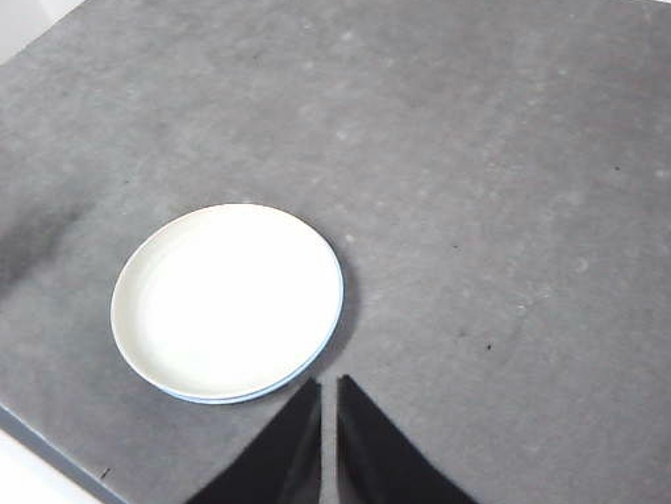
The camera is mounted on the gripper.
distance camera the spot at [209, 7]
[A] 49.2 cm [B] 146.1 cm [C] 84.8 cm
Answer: C
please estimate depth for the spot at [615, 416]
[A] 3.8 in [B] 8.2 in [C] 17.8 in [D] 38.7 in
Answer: C
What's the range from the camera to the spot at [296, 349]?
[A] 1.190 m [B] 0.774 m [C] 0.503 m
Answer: C
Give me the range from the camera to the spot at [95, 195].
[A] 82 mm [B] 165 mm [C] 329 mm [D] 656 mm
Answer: D
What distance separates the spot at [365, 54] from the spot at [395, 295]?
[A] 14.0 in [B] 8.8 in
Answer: A
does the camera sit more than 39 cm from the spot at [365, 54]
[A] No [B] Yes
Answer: B
